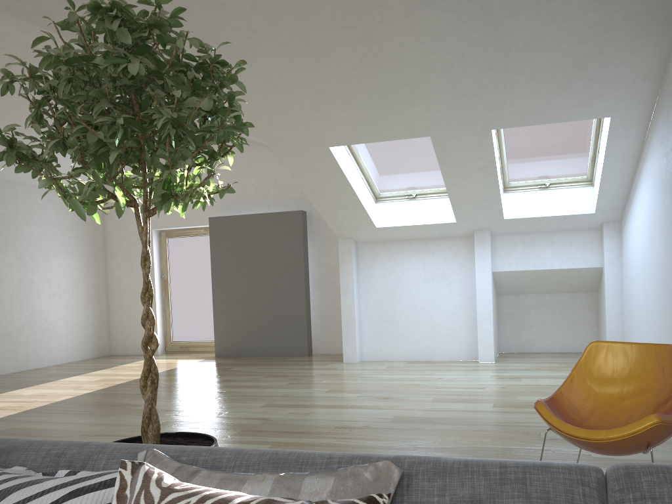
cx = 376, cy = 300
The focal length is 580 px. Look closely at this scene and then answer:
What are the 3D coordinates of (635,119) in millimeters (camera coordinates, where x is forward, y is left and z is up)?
(5231, -2329, 1628)

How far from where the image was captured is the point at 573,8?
163 inches

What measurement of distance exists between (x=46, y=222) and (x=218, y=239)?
2.63 m

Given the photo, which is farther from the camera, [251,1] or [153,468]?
[251,1]

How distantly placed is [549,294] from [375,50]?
4.78 metres

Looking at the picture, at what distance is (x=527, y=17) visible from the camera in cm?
423

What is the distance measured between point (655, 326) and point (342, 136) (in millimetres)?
3453

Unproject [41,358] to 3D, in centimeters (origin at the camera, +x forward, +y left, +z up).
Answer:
(886, 510, -89)

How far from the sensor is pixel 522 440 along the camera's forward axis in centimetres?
386

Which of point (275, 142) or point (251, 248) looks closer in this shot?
point (275, 142)

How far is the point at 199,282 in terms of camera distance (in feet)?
32.8

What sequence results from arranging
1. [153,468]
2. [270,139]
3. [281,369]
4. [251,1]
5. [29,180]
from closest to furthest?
[153,468]
[251,1]
[270,139]
[281,369]
[29,180]

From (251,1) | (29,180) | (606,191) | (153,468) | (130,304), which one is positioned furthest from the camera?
(130,304)

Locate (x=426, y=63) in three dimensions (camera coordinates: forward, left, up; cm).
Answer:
(473, -41, 193)

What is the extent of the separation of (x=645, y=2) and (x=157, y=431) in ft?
13.7

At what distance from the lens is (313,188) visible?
266 inches

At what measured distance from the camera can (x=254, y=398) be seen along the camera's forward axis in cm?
568

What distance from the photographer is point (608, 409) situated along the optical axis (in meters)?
2.97

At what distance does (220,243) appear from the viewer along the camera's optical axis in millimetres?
9273

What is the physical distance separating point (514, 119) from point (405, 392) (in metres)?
2.76

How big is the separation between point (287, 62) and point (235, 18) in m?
0.55

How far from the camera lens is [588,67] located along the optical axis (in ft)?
15.3
